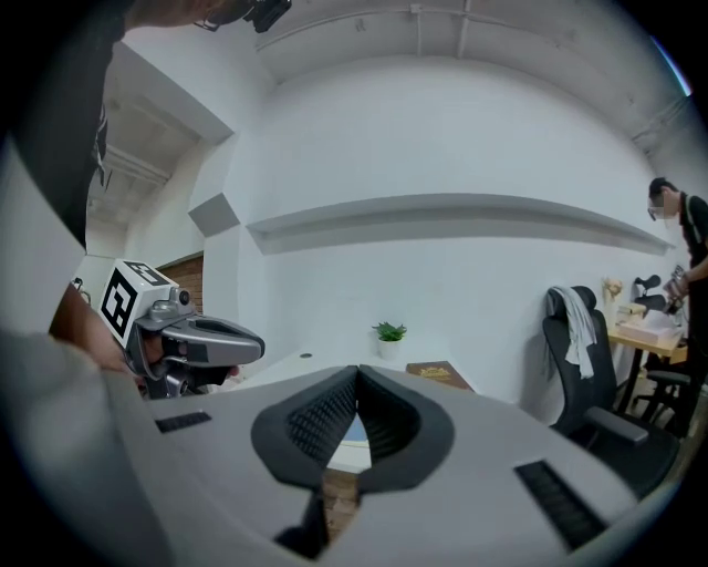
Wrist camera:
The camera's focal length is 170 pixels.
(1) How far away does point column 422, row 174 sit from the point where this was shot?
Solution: Depth: 66.2 cm.
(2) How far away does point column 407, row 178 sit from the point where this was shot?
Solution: Depth: 67.4 cm.
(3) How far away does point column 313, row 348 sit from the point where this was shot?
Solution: Depth: 90.1 cm.
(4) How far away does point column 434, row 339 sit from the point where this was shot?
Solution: Depth: 76.9 cm.
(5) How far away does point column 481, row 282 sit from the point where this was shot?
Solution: Depth: 73.0 cm.
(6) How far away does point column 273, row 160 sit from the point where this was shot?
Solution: Depth: 84.7 cm.
